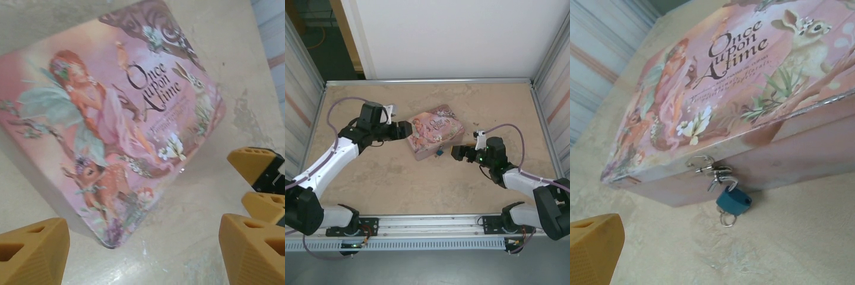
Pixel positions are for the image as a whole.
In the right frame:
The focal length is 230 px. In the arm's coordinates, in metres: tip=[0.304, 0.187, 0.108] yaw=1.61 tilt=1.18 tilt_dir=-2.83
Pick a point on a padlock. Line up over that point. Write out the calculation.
Padlock: at (734, 201)
Going straight down, the gripper lands at: (818, 261)
Offset right in the picture ≈ -0.052 m
Offset up in the picture ≈ 0.045 m
Picture right, in the arm's axes = (cos(yaw), sin(yaw)) = (cos(1.61), sin(1.61)) = (-0.039, 0.999)
Picture up, in the arm's axes = (-sin(yaw), cos(yaw)) = (-0.999, -0.039)
Move = offset right · picture right + offset up · picture up = -0.052 · (-0.039, 0.999) + 0.045 · (-0.999, -0.039) = (-0.043, -0.054) m
Goal = tip + move = (0.304, 0.187) + (-0.043, -0.054) = (0.261, 0.133) m
Distance to move = √((-0.043)² + (-0.054)²) = 0.069 m
Lined up to begin with (within 0.02 m)? 0.069 ≥ 0.02, so no
